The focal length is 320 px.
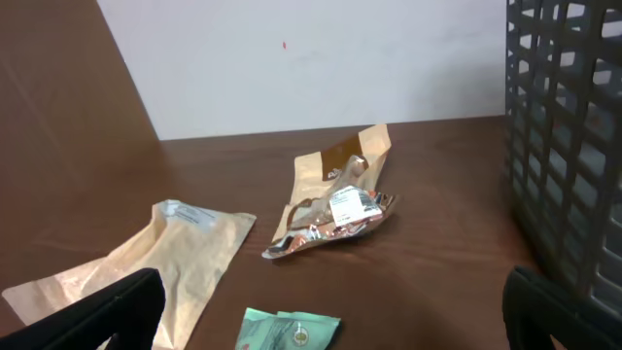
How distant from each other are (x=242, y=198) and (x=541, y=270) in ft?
1.206

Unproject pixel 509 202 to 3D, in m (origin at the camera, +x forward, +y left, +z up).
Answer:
(0.363, -0.228, -0.031)

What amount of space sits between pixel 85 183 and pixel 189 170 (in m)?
0.186

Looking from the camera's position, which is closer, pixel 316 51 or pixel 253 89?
pixel 316 51

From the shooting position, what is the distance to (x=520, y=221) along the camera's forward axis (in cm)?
33.2

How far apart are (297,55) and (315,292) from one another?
434 millimetres

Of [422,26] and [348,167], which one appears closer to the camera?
[348,167]

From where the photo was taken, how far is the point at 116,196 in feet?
1.789

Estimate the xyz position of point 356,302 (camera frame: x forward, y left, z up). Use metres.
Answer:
(0.287, -0.039, -0.116)

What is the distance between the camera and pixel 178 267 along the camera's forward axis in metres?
0.331

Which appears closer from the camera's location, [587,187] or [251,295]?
[587,187]

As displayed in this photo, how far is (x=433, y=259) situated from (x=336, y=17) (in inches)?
16.68

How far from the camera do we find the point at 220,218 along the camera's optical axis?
0.386m

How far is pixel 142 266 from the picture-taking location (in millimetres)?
313

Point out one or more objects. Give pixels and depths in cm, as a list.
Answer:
- torn foil wrapper (334, 206): 33.7 cm
- beige pouch (166, 262): 32.7 cm

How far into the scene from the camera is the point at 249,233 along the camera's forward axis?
1.304 ft

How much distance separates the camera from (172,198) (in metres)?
0.505

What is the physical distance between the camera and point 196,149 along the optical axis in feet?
2.181
